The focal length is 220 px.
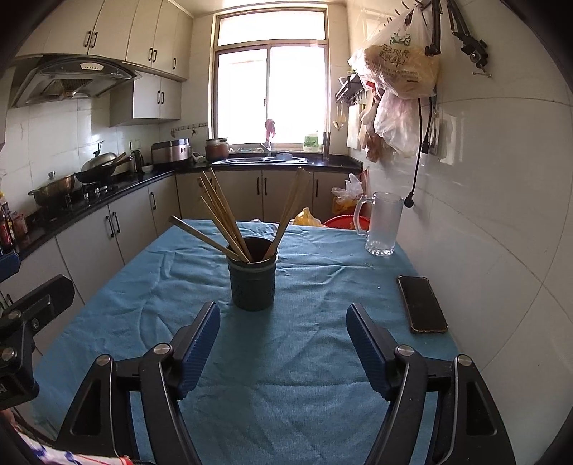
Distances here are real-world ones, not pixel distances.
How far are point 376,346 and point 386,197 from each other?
0.517m

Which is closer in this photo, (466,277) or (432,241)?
(466,277)

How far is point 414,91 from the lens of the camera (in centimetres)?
42.5

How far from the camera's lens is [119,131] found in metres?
1.307

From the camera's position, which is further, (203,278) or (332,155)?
(332,155)

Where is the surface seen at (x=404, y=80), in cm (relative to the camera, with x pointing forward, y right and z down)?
(41.0, 33.9, -46.7)

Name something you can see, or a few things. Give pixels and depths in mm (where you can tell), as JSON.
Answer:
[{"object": "black phone", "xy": [422, 303], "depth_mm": 348}, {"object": "glass mug", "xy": [383, 224]}]

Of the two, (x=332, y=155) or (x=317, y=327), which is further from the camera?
(x=332, y=155)

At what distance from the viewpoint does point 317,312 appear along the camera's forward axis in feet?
1.167

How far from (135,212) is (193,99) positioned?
1386 mm

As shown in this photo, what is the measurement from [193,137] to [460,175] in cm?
223.0

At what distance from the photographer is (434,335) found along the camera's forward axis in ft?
0.940

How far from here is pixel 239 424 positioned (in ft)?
0.602

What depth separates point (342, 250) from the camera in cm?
54.6

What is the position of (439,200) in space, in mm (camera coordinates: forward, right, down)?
(512, 455, -135)

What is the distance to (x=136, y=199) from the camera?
113.9cm

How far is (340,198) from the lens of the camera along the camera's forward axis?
1315mm

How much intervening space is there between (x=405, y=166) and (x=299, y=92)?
5.070 feet
